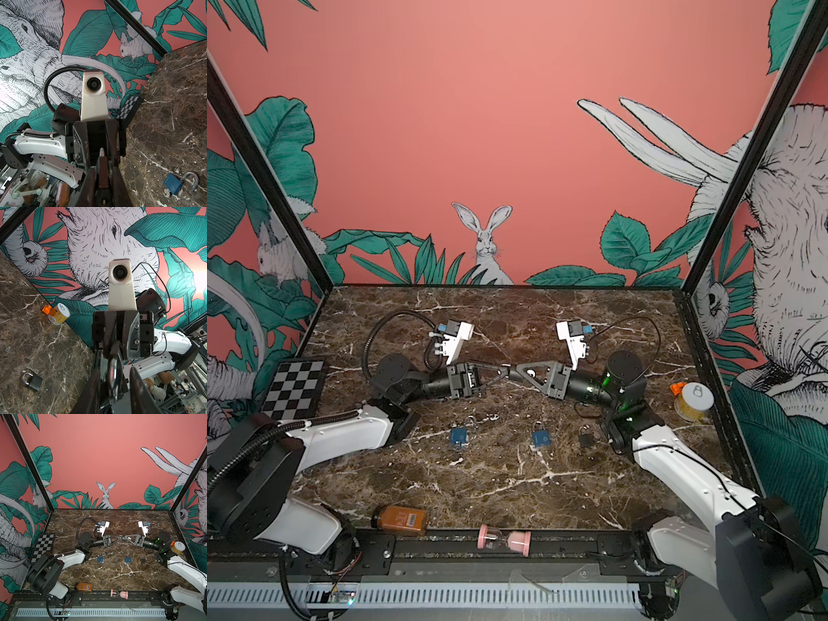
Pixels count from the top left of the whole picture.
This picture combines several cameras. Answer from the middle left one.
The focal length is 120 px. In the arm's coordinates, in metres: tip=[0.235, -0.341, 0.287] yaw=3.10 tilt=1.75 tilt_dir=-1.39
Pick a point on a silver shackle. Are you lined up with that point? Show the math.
Silver shackle: at (113, 369)
Where the gripper would land, going straight down: (109, 376)
Error right in the image ≈ 0.000 m
Error up in the image ≈ 0.006 m
Image right, in the arm's axes = (cos(yaw), sin(yaw)) = (cos(3.10), sin(3.10)) = (-0.999, 0.042)
Image up, in the arm's axes = (-sin(yaw), cos(yaw)) = (-0.042, -0.999)
Move = error right × image right + error up × image up = 0.000 × (-0.999, 0.042) + 0.006 × (-0.042, -0.999) = (0.000, -0.006) m
Target = tip + move = (0.235, -0.341) + (0.000, -0.006) = (0.235, -0.347) m
Distance to move = √(0.000² + (-0.006)²) = 0.006 m
Lined up (within 0.02 m)? 0.006 < 0.02, so yes
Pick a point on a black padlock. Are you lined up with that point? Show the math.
Black padlock: at (33, 381)
Where the gripper would land, going straight down: (109, 376)
Error right in the image ≈ -0.004 m
Error up in the image ≈ 0.181 m, after correcting for the viewing angle (in raw pixels, the point is below the landing spot)
Image right, in the arm's axes = (cos(yaw), sin(yaw)) = (cos(3.10), sin(3.10)) = (-0.999, 0.042)
Image up, in the arm's axes = (-sin(yaw), cos(yaw)) = (-0.042, -0.999)
Move = error right × image right + error up × image up = -0.004 × (-0.999, 0.042) + 0.181 × (-0.042, -0.999) = (-0.004, -0.181) m
Target = tip + move = (0.235, -0.341) + (-0.004, -0.181) = (0.231, -0.522) m
Distance to move = √((-0.004)² + (-0.181)²) = 0.181 m
Lined up (within 0.02 m)? 0.181 ≥ 0.02, so no
